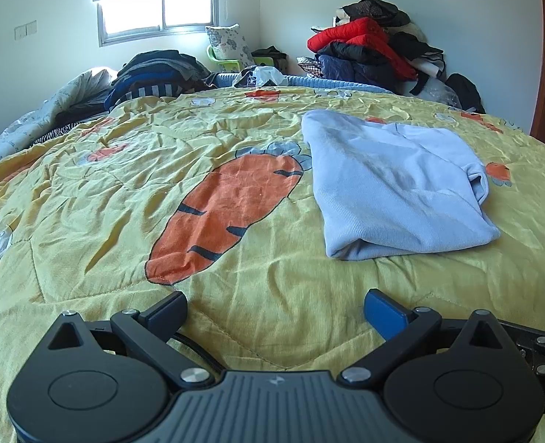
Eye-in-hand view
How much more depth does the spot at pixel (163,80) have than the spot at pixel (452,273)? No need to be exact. The additional distance from the camera to the spot at pixel (163,80), beyond the spot at pixel (452,273), is 0.49 m.
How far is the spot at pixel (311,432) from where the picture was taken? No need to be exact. Measured from the camera, the spot at pixel (311,432) is 0.04 m away.
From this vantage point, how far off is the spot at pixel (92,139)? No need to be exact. The depth of the spot at pixel (92,139) is 0.41 m.
